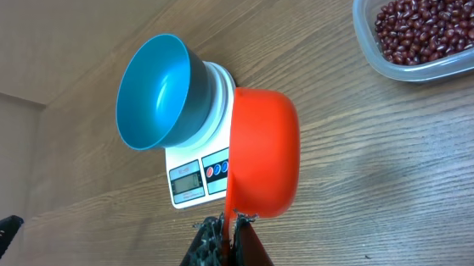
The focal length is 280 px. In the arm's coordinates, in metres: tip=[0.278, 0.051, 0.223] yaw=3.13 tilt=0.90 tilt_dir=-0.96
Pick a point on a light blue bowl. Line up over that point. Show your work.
Light blue bowl: at (165, 89)
Where the gripper would land: (371, 215)
Offset right in the image ≈ -0.282 m
Offset up in the image ≈ 0.195 m
Image right, in the arm's axes = (cos(yaw), sin(yaw)) = (cos(3.13), sin(3.13)) = (-1.000, 0.012)
Image up, in the arm's axes = (-sin(yaw), cos(yaw)) = (-0.012, -1.000)
Move = offset right × image right + offset up × image up = -0.282 × (-1.000, 0.012) + 0.195 × (-0.012, -1.000) = (0.280, -0.198) m
Goal = tip + move = (0.278, 0.051) + (0.280, -0.198) = (0.558, -0.147) m
Length of the move = √(0.280² + (-0.198)²) = 0.343 m
Lined up already (within 0.02 m)? 0.343 ≥ 0.02, so no
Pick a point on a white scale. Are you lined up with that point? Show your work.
White scale: at (197, 158)
Where the gripper would land: (371, 215)
Offset right in the image ≈ -0.225 m
Offset up in the image ≈ 0.077 m
Image right, in the arm's axes = (cos(yaw), sin(yaw)) = (cos(3.13), sin(3.13)) = (-1.000, 0.012)
Image up, in the arm's axes = (-sin(yaw), cos(yaw)) = (-0.012, -1.000)
Move = offset right × image right + offset up × image up = -0.225 × (-1.000, 0.012) + 0.077 × (-0.012, -1.000) = (0.224, -0.080) m
Goal = tip + move = (0.278, 0.051) + (0.224, -0.080) = (0.502, -0.029) m
Length of the move = √(0.224² + (-0.080)²) = 0.238 m
Lined up (within 0.02 m)? 0.238 ≥ 0.02, so no
